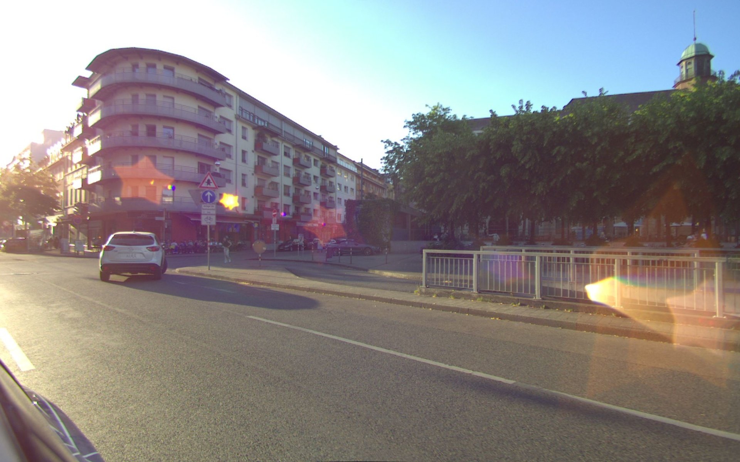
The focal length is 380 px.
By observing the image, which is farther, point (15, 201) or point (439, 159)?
point (15, 201)

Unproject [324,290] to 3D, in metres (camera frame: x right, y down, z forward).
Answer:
(-1.12, 1.65, 10.75)

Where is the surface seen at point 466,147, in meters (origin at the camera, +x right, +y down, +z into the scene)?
(5.00, -3.92, 18.92)

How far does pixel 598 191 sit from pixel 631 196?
6.62ft

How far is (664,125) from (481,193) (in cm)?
736

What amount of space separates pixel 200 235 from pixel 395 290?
41779 millimetres

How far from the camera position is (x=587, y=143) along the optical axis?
64.2 feet

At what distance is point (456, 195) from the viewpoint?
62.3 feet

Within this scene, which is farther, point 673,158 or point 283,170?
point 283,170

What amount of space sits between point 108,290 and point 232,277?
171 inches

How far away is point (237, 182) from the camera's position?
4502 centimetres

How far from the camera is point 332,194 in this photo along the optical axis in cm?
7054

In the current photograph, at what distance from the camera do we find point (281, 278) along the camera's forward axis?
45.6ft

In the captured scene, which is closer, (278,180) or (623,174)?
(623,174)

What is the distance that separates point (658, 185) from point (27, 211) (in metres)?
57.0

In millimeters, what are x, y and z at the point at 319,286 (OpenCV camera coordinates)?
(-1318, 1644, 11397)

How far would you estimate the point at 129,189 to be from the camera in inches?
1418

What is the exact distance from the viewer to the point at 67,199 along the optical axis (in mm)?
51596

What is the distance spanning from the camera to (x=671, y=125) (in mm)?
14598

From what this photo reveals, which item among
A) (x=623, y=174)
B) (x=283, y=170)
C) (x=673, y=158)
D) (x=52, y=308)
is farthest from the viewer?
(x=283, y=170)

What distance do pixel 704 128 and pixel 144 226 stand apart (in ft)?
132

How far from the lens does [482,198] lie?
62.3 feet

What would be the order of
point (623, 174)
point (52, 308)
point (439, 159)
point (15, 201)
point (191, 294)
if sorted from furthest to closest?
point (15, 201) → point (439, 159) → point (623, 174) → point (191, 294) → point (52, 308)
